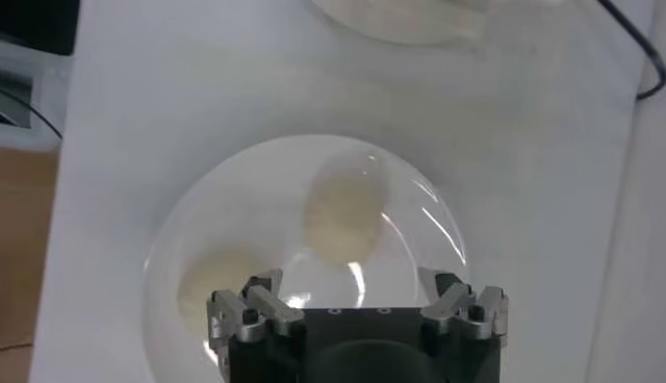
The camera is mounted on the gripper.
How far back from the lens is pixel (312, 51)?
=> About 32.9 cm from the camera.
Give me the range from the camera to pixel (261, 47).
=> It's roughly 32.1 cm from the lens.
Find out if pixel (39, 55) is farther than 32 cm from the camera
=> yes
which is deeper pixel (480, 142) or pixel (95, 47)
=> I'd go with pixel (480, 142).
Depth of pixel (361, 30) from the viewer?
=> Depth: 33.5 cm.
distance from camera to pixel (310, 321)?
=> 15.7 cm.
